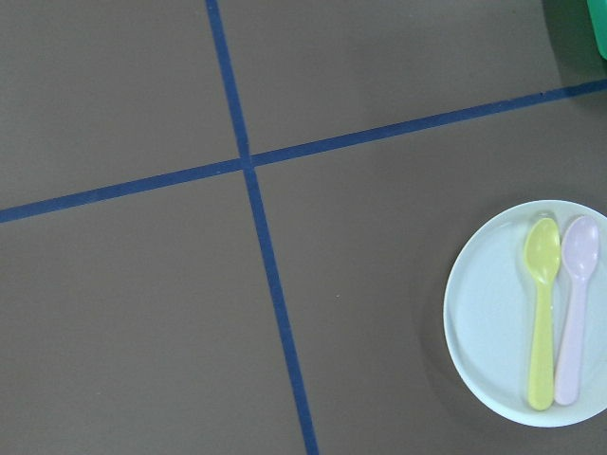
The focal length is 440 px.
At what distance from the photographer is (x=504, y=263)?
0.372 m

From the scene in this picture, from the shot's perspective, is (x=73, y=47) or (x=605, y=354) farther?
(x=605, y=354)

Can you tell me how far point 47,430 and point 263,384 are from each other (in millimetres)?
168

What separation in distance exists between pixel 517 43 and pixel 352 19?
14.8cm

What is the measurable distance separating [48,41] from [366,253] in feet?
1.009

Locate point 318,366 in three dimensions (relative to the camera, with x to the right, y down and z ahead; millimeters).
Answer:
(12, 111, 360)

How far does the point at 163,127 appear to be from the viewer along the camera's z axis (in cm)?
35.6

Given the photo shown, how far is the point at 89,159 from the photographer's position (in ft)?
1.146

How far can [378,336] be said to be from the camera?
36.6cm

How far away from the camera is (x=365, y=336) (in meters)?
0.365

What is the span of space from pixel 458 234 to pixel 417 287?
0.058 meters

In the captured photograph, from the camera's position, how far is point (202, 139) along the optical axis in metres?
0.358

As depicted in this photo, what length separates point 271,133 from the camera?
364 millimetres

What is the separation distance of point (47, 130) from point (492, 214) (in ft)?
1.220

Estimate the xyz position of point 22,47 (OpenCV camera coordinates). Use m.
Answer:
(-0.223, -0.145, 0.348)

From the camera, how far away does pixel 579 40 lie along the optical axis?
39.2 centimetres

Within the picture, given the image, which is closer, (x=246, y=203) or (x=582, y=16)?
(x=246, y=203)

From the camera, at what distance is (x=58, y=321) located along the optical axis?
0.342 metres

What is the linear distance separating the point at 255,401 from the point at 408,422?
128mm

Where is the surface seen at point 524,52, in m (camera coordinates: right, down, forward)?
(0.195, -0.156, 0.387)
